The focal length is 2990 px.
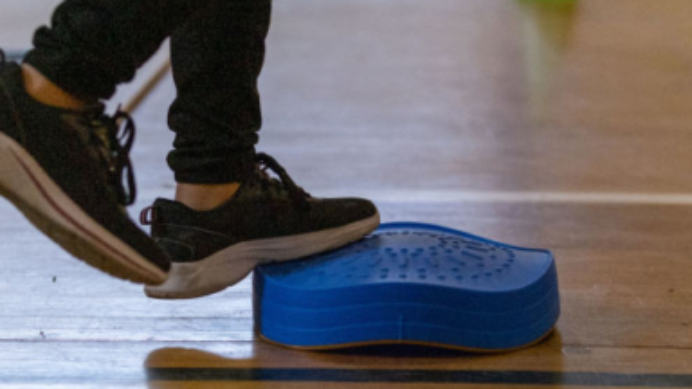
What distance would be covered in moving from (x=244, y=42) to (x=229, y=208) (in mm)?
190

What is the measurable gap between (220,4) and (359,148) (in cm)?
159

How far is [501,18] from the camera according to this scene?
21.7 ft

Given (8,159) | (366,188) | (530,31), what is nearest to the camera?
(8,159)

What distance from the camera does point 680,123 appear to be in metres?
5.16

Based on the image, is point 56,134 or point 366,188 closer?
point 56,134

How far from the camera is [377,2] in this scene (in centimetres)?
691

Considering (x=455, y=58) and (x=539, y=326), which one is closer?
(x=539, y=326)

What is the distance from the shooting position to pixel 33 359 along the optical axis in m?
3.15

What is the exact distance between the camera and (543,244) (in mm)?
3961

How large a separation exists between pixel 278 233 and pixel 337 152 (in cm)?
140

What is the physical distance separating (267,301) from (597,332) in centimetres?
38

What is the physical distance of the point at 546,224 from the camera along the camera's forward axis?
162 inches

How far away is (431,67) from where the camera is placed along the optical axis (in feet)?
19.1

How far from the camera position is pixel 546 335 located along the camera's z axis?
332 cm

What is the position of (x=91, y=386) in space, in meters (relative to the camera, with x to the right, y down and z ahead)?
(-0.26, 0.19, 3.02)

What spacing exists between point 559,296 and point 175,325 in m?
0.47

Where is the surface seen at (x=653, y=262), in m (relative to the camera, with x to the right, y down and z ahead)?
(0.39, 0.09, 3.83)

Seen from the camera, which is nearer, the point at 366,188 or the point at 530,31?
the point at 366,188

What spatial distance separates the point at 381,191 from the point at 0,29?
2.02 metres

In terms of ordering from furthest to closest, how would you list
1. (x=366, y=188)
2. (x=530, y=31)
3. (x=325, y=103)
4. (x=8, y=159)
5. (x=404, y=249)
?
(x=530, y=31) > (x=325, y=103) > (x=366, y=188) > (x=404, y=249) > (x=8, y=159)

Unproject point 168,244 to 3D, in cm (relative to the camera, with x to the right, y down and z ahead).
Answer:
(-19, 5, 328)

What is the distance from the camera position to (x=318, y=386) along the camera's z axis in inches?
120
